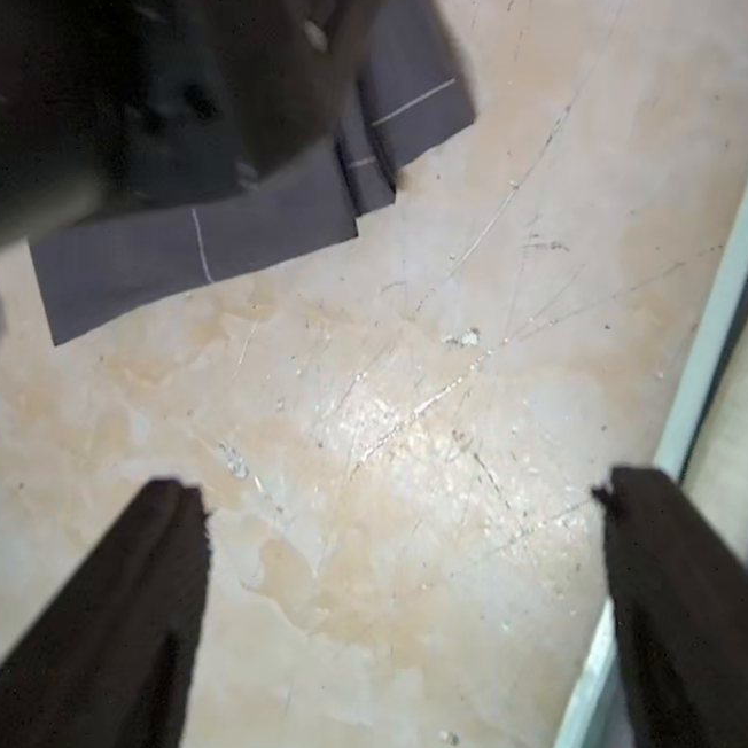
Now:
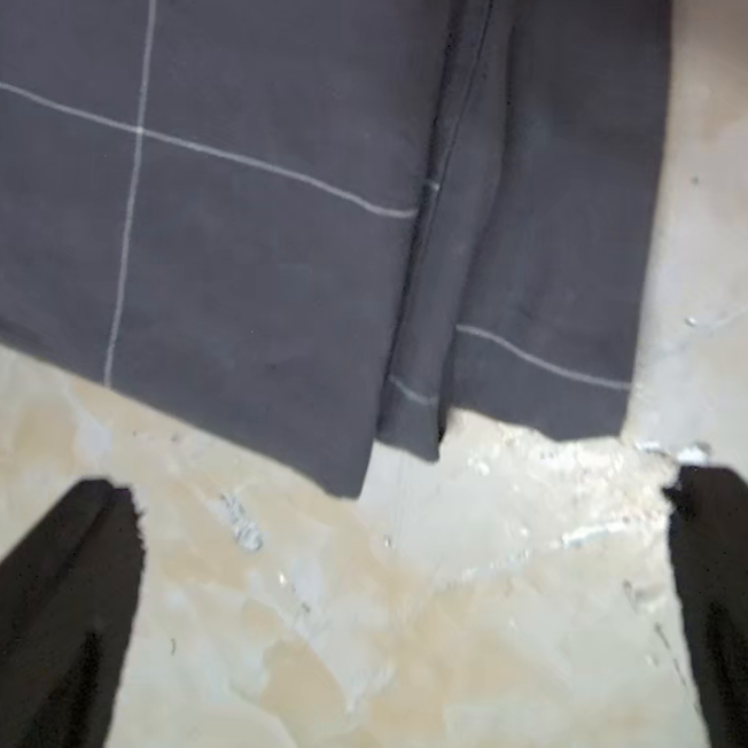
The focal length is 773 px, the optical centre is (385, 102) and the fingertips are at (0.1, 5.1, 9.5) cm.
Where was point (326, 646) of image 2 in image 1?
[295, 534]
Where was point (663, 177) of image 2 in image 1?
[421, 181]
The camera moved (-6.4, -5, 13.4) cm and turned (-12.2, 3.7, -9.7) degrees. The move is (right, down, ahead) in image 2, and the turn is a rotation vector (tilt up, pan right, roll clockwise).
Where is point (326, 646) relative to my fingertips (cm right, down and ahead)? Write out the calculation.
Same point in image 1: (295, 534)
Lens distortion: small
With the camera's turn undone = (295, 534) rotated by (12.2, -3.7, 9.7) degrees = (201, 320)
Parallax in y = 320 − 646 = -326 px
Pixels from centre = 320 − 102 = 218 px
Depth = (focal length × move down − pixels from centre × move ahead) ÷ parallax = (773 × (-5) − 218 × 13.4) ÷ (-326) = (-3865 − 2921.2) ÷ (-326) = -6786.2 ÷ (-326) = 20.8 cm
Right of the camera ≈ -1.6 cm
Down from the camera ≈ 13.7 cm
Offset = (right, down, depth) − fingertips = (-1.6, 13.7, 20.8) − (0.1, 5.1, 9.5) = (-1.7, 8.6, 11.3) cm
Between the fingers? no
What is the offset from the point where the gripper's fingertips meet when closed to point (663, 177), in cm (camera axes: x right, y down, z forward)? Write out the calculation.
Same point in image 1: (421, 181)
Lens distortion: small
With the camera's turn undone = (421, 181) rotated by (12.2, -3.7, 9.7) degrees = (371, 17)
Parallax in x = 371 − 663 = -292 px
Pixels from centre = 371 − 385 = -14 px
Depth = (focal length × move right − pixels from centre × move ahead) ÷ parallax = (773 × (-6.4) − (-14) × 13.4) ÷ (-292) = (-4947.2 − (-187.6)) ÷ (-292) = -4759.6 ÷ (-292) = 16.3 cm
Right of the camera = (x − centre x) × depth ÷ focal length = (663 − 385) × 16.3 ÷ 773 = 5.9 cm
Down from the camera = (y − centre y) × depth ÷ focal length = (177 − 102) × 16.3 ÷ 773 = 1.6 cm
Offset = (right, down, depth) − fingertips = (5.9, 1.6, 16.3) − (0.1, 5.1, 9.5) = (5.8, -3.5, 6.8) cm
Between the fingers? no
